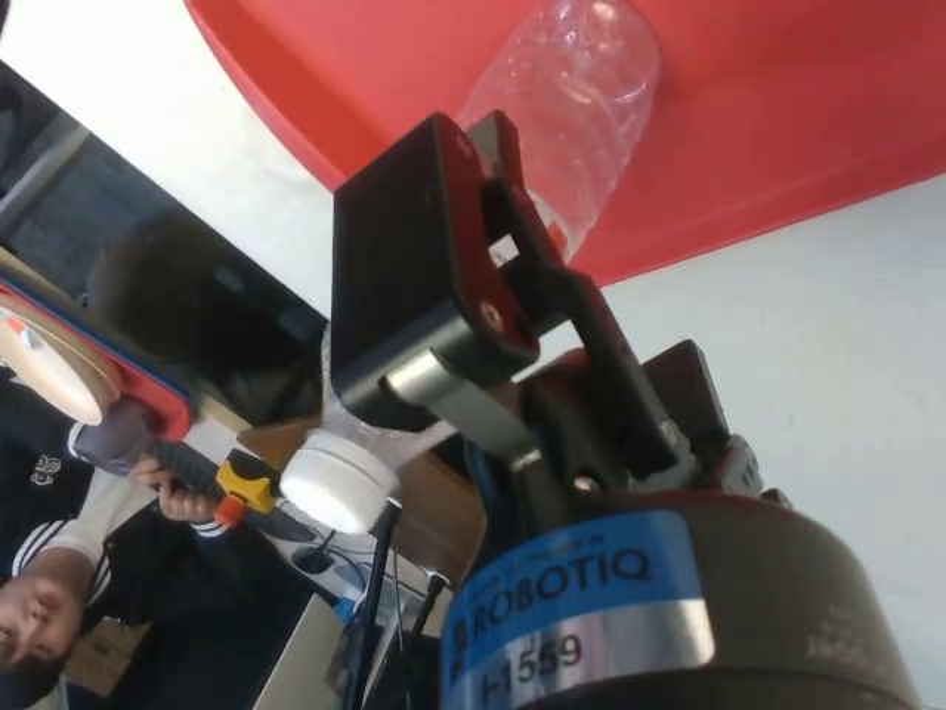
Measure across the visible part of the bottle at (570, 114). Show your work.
Real size ≈ 6.4 cm
Endpoints: (491, 63), (631, 154)
Apparent size = √((631 − 491)² + (154 − 63)²) = 167 px
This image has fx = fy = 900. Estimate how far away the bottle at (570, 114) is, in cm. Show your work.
Depth = focal length × real size ÷ apparent size = 900 × 6.4 ÷ 167 = 34.5 cm
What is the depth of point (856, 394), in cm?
49.9
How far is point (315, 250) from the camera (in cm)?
63.3
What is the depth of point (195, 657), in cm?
191.4
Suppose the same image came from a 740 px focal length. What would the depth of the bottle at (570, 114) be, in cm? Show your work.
Depth = focal length × real size ÷ apparent size = 740 × 6.4 ÷ 167 = 28.4 cm
